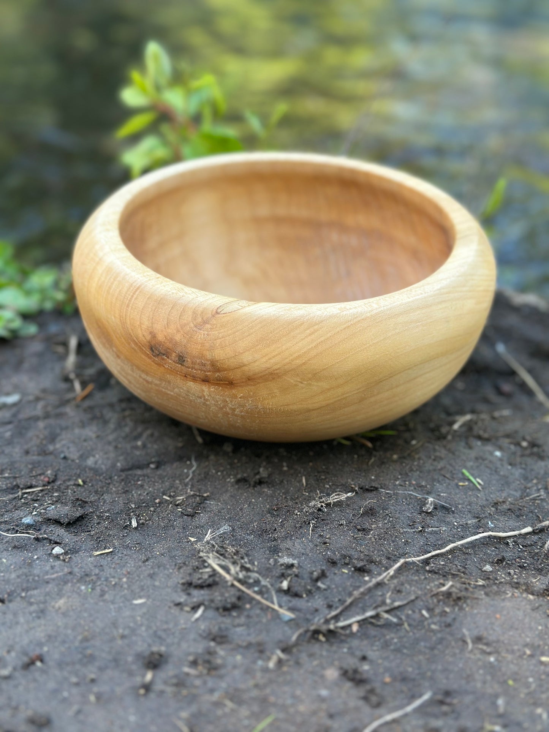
i need the depth for the thin branch at (245, 588)
44.2cm

Between the spot at pixel (156, 589) and the green plant at (179, 116), what's closest to the camera?
the spot at pixel (156, 589)

If you measured straight from the green plant at (179, 116) to the thin branch at (245, 588) with a ruler, what would you get?
34.9cm

What's the as-the-crow-flies distance from the spot at pixel (429, 359) to the spot at pixel (146, 526)?
14.5cm

